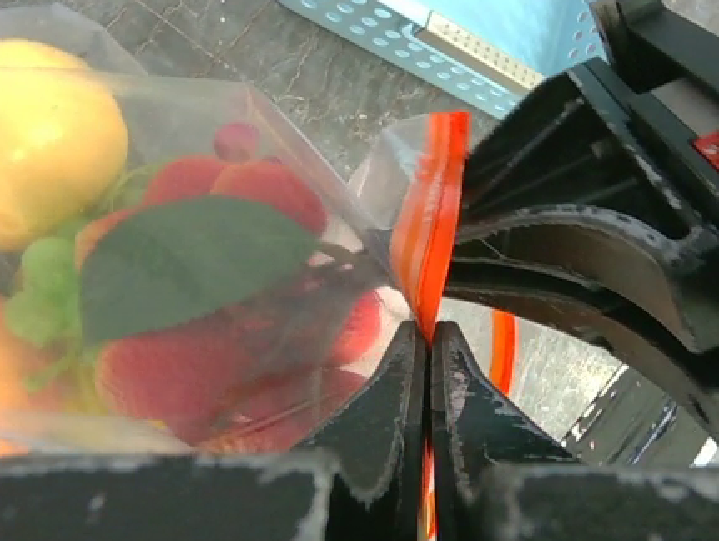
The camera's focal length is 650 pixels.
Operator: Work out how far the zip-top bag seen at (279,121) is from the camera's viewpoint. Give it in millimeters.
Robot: 357 millimeters.
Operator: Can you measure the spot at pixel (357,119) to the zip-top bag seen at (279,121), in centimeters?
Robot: About 4.9 centimeters.
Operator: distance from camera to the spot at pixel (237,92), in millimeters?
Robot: 351 millimeters.
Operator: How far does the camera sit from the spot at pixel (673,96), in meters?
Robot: 0.122 meters.
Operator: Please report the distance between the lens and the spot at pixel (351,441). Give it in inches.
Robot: I'd say 3.3 inches.
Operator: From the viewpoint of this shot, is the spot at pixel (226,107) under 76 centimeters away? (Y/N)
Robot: Y
